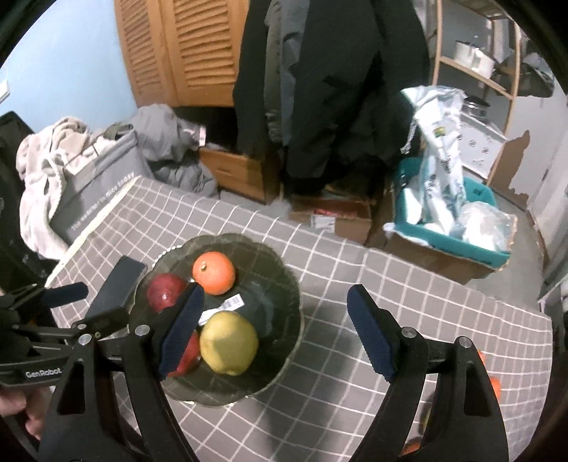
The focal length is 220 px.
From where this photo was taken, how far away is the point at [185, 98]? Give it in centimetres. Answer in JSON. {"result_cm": 68.9}
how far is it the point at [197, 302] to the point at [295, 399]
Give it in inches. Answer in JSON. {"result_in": 7.7}
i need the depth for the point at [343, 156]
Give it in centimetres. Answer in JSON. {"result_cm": 56.7}
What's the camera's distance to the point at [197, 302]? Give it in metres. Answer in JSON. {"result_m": 0.100}
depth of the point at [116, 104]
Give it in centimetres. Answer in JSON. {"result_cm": 75.2}
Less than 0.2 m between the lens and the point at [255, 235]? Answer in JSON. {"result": false}
